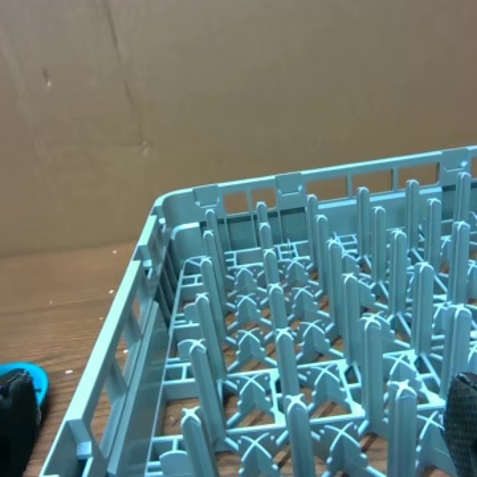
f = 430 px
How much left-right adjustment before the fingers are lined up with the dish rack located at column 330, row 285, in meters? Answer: 0.077 m to the right, approximately.
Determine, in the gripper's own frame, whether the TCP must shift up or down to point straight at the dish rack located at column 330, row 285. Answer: Move down.
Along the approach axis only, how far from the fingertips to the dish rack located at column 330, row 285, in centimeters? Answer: About 25.2 cm along the axis.
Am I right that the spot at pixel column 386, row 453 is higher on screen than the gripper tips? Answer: No.
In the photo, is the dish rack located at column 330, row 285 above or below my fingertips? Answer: The dish rack located at column 330, row 285 appears above the fingertips in the photo.
